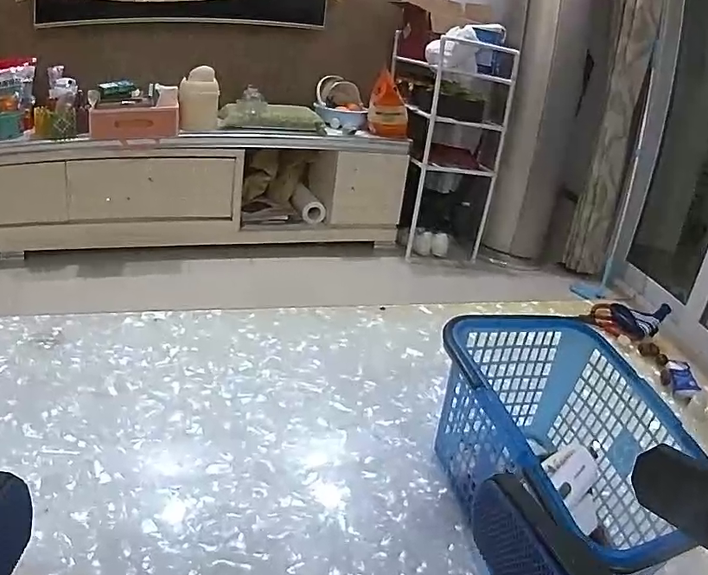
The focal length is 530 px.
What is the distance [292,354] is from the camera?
0.620 meters

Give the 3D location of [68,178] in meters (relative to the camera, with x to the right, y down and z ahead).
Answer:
(-0.885, -0.362, 1.483)

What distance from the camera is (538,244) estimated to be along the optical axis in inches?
89.23

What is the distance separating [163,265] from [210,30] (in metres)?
0.900

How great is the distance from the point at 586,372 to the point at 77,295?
1.442 meters

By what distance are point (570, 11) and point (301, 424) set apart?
1.965m

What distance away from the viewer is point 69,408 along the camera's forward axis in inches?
18.32

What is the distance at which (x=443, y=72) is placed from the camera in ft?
5.675

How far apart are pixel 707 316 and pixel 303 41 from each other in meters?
1.957

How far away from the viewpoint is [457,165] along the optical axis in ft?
6.407

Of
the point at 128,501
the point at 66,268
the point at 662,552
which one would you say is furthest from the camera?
the point at 66,268

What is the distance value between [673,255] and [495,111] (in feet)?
3.462

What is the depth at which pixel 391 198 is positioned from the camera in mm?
1972

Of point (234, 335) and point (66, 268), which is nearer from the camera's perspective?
point (234, 335)

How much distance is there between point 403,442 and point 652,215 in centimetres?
223.9

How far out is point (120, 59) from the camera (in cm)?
169.8

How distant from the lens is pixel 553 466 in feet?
1.358

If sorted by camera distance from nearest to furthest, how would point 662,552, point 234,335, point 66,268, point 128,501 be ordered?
point 662,552 < point 128,501 < point 234,335 < point 66,268

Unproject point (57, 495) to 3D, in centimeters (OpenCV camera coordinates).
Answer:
(-24.6, 17.5, 37.3)

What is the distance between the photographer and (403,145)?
1869mm

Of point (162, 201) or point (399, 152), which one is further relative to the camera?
point (399, 152)

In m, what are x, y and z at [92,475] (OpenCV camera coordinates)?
(-0.225, 0.164, 0.404)

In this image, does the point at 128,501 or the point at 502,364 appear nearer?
the point at 128,501
